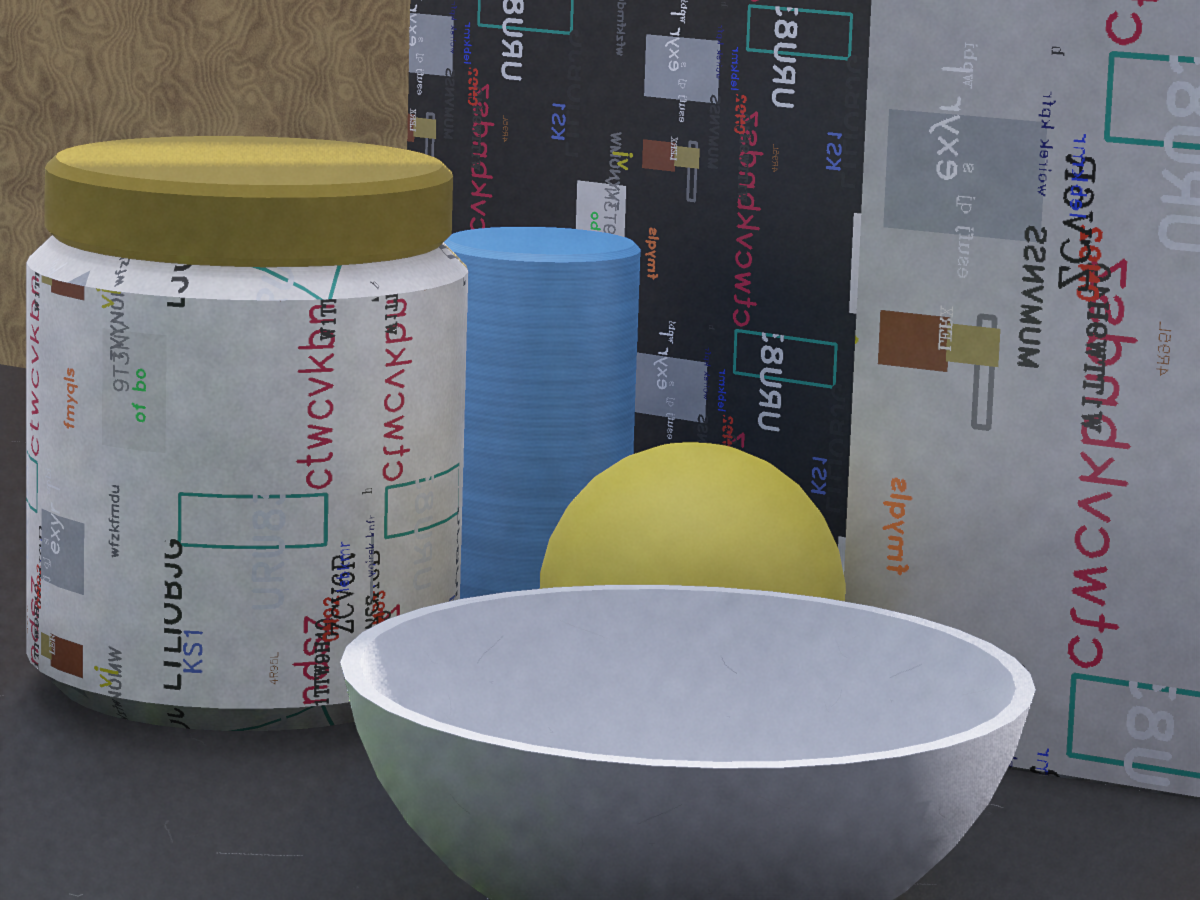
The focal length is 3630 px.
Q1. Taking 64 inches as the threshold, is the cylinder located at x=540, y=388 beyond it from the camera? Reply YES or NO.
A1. NO

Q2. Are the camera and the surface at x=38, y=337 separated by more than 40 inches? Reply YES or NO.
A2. NO

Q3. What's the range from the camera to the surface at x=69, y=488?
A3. 26.2 inches

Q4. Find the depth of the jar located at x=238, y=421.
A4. 25.6 inches

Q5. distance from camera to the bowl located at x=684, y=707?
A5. 24.3 inches

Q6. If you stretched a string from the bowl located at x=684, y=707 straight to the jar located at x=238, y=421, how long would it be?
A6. 3.9 inches

